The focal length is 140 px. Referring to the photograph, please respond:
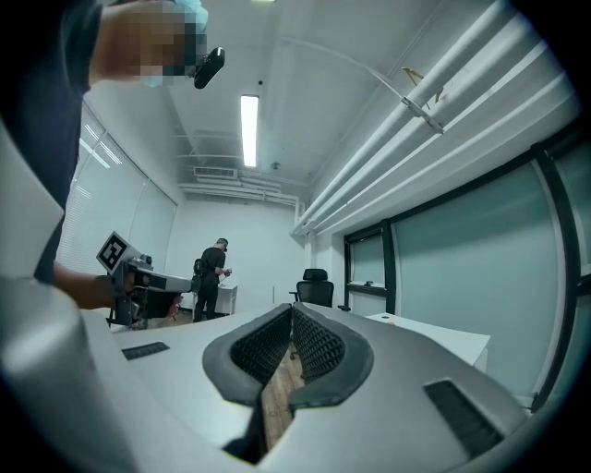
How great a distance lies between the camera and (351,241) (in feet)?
7.77

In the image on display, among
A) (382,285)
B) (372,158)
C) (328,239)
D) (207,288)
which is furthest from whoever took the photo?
(328,239)

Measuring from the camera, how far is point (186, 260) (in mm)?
2627

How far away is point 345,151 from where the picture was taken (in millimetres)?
2007

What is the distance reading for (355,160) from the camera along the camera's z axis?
3.389 ft

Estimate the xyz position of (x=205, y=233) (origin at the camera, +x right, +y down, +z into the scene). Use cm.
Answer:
(-200.3, -0.3, 290.8)

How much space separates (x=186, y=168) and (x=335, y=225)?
11.856 ft

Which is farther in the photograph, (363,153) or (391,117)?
(363,153)

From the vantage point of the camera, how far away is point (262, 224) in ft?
10.90

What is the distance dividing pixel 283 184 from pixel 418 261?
315.4cm

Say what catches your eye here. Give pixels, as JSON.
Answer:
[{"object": "standing person", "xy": [213, 276]}]

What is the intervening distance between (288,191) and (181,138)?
273.2 cm

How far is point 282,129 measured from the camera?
2.06 meters

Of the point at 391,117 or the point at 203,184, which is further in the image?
the point at 203,184

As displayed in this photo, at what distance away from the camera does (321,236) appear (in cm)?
292.3

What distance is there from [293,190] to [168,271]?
3.54 metres

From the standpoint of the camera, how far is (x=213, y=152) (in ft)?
8.30

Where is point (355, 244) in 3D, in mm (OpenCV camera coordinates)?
(1102, 194, 2333)
